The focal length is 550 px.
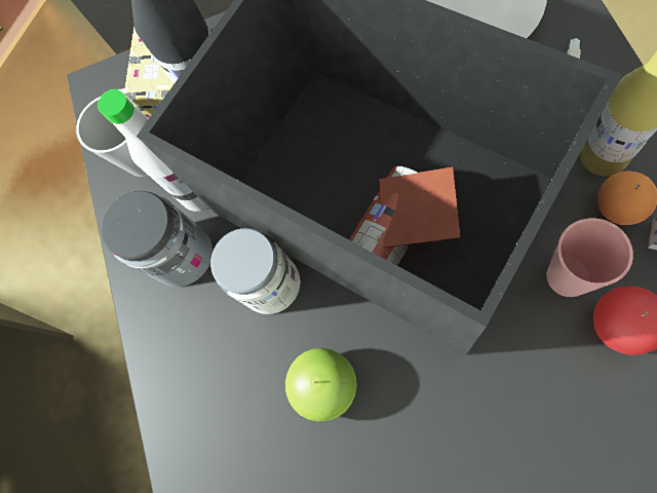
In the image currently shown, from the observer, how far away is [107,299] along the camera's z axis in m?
1.659

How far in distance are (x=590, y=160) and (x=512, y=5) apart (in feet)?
0.860

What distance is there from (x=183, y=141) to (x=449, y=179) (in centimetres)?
30.2

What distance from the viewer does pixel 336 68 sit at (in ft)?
2.465

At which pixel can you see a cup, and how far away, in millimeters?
[589, 257], 635 millimeters

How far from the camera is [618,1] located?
167.5 centimetres

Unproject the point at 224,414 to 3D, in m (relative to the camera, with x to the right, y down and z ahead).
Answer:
(-0.128, 0.206, 0.677)

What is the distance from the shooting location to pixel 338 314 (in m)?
0.690

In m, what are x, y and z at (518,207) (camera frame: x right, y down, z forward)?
(0.240, -0.048, 0.690)

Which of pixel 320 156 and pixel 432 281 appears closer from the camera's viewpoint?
pixel 432 281

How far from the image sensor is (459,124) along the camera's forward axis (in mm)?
704

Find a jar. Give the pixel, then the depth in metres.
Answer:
(255,271), 0.595 metres

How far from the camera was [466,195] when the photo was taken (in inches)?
27.77

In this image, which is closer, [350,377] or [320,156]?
[350,377]

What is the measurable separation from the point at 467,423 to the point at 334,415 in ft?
0.512

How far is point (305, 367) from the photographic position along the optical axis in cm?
60.7

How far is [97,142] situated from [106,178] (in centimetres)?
7.5

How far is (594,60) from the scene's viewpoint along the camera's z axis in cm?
73.5

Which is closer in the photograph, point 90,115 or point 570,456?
point 570,456

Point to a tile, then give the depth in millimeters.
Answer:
(421,207), 631 millimeters
